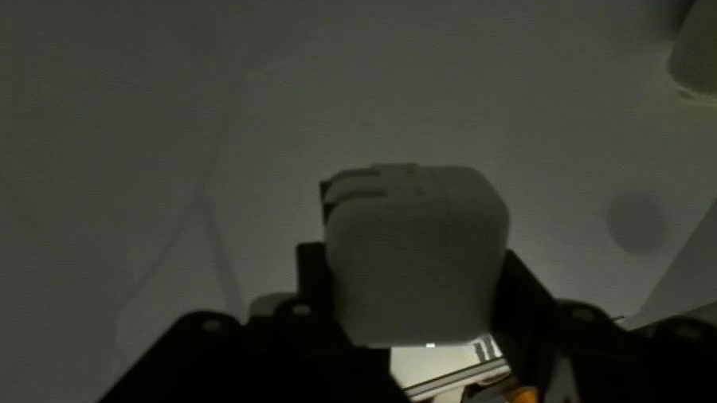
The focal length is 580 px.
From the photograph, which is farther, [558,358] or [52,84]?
[52,84]

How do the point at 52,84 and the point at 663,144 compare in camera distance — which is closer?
the point at 52,84

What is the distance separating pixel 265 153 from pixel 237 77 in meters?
0.035

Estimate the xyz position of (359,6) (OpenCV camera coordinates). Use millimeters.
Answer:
(0, -63, 191)

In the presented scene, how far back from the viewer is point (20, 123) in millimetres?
167

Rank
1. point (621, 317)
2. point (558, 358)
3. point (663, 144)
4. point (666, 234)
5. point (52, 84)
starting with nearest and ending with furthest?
point (558, 358), point (52, 84), point (663, 144), point (666, 234), point (621, 317)

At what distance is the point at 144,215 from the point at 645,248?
12.93 inches

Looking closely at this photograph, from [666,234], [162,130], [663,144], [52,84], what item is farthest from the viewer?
[666,234]

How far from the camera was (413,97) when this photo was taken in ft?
0.742

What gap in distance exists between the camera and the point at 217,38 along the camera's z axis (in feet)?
0.579

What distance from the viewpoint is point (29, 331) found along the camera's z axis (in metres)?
0.225

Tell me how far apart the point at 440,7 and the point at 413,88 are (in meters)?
0.031

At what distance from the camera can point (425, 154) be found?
0.822 ft

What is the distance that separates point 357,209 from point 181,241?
0.112 m

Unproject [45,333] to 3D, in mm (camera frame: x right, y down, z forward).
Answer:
(-129, 54, 229)

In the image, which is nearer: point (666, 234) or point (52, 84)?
point (52, 84)

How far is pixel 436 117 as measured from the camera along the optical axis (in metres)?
0.239

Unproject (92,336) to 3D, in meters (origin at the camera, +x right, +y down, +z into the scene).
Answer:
(-0.115, 0.058, 0.242)

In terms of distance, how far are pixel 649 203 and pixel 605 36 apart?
149 millimetres

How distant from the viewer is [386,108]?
0.225 metres

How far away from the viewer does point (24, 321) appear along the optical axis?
0.220 m

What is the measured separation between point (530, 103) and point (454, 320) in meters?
0.134

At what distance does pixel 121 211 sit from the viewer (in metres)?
0.205
